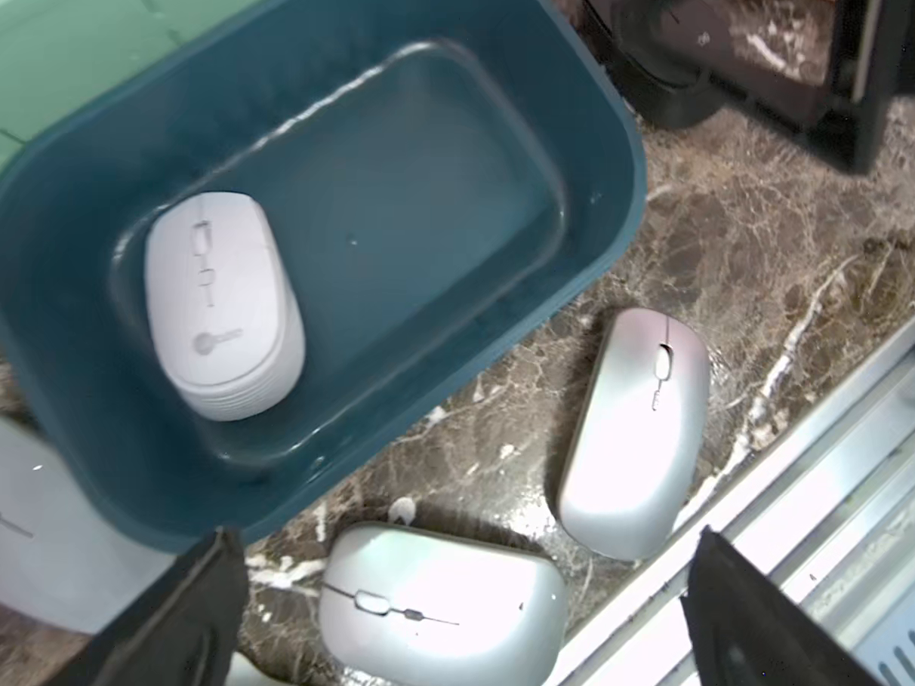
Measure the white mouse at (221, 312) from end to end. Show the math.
Actual span ~ 9.9 cm
Opposite edges: (191, 197), (249, 415)
Span in pixels = sqrt((249 - 191)**2 + (415 - 197)**2) = 226 px
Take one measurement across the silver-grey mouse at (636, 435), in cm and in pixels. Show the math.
Actual span ~ 5.7 cm
Opposite edges: (581, 419), (697, 453)
Span in pixels = sqrt((697 - 581)**2 + (453 - 419)**2) = 121 px
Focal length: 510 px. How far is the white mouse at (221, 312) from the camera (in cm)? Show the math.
Distance = focal length * actual span / span in pixels = 510 * 9.9 / 226 = 22.3 cm
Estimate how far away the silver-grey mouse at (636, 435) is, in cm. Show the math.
Distance = focal length * actual span / span in pixels = 510 * 5.7 / 121 = 24.0 cm
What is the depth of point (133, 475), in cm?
19.3
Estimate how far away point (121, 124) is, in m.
0.21
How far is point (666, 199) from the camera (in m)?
0.28
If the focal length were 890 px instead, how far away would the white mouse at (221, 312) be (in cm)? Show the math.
Distance = focal length * actual span / span in pixels = 890 * 9.9 / 226 = 39.0 cm
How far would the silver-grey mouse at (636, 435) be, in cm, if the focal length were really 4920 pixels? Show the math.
Distance = focal length * actual span / span in pixels = 4920 * 5.7 / 121 = 231.8 cm
